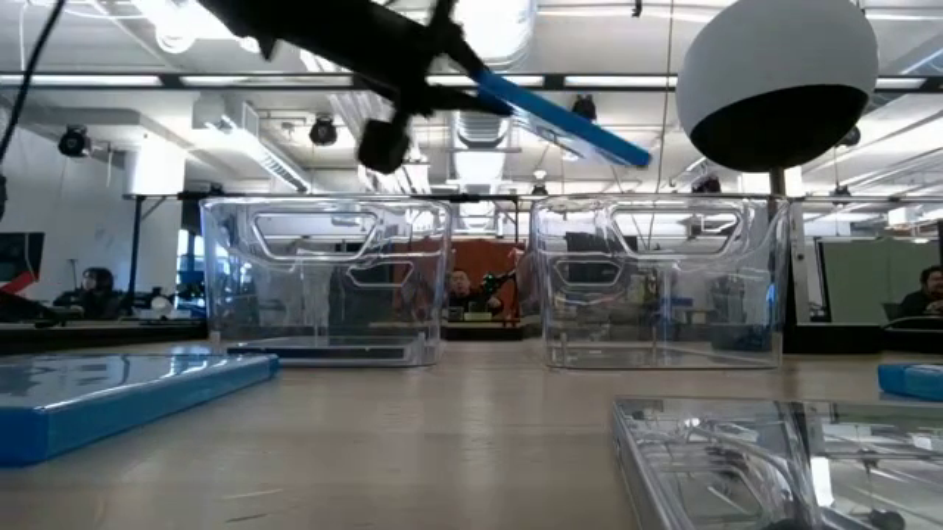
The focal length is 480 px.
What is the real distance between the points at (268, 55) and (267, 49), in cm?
0.9
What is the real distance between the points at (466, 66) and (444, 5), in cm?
5.0
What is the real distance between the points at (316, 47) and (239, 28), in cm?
7.9
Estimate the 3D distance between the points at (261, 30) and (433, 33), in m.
0.131
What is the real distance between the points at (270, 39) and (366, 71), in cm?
7.7
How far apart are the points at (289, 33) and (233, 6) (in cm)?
5.0
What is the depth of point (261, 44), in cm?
37.5
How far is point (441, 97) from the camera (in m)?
0.387
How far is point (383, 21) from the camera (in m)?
0.372
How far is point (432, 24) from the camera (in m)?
0.392
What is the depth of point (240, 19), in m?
0.397
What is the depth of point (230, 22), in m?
0.400
